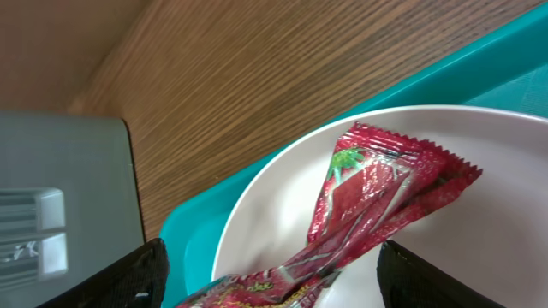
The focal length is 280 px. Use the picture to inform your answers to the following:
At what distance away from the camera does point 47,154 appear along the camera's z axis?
0.692ft

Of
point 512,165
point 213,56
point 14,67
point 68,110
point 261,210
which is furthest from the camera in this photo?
point 68,110

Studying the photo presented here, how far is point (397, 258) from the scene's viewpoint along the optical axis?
0.081 metres

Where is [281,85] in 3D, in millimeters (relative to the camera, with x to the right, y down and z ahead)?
(6, -39, 161)

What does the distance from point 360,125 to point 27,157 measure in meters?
0.233

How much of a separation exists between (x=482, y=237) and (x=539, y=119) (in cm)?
4.5

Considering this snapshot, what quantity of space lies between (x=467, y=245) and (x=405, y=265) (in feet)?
0.139

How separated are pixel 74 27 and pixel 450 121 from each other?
0.307m

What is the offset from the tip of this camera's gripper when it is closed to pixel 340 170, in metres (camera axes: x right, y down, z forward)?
(0.024, -0.029, 0.001)

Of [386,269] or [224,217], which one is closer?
[386,269]

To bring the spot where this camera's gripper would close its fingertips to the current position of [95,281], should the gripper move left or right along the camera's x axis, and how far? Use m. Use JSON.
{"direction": "left", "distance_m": 0.041}

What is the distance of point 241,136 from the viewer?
175 millimetres

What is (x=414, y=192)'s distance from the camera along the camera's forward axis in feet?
0.278

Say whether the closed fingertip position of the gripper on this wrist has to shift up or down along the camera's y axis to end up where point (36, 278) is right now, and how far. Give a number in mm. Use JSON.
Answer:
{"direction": "down", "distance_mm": 46}

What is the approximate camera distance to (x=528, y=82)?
0.097 m

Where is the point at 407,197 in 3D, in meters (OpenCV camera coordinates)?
(0.042, 0.014, 0.085)

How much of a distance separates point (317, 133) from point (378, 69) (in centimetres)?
4.6

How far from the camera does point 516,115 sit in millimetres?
79

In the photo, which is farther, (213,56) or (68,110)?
(68,110)

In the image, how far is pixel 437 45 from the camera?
0.117 meters

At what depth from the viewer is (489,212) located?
0.315 feet

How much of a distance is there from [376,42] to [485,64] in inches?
1.94

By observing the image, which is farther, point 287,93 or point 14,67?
point 14,67

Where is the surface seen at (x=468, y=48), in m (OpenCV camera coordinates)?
(0.067, -0.036, 0.093)

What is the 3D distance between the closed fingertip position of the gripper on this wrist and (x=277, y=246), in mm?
50

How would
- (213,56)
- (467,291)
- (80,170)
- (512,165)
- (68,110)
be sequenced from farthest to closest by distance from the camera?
(68,110) > (80,170) > (213,56) > (512,165) > (467,291)

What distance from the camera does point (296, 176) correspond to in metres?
0.135
